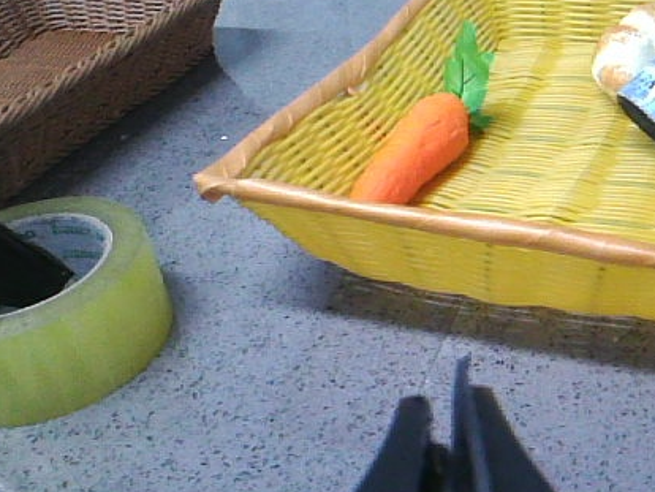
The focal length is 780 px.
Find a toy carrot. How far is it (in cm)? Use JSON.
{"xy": [429, 138], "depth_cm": 44.2}
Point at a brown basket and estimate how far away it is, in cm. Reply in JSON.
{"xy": [46, 48], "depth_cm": 69.0}
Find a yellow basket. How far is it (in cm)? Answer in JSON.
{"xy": [567, 211], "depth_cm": 42.7}
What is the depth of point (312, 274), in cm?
41.0
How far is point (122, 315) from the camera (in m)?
0.345
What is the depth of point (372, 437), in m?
0.318
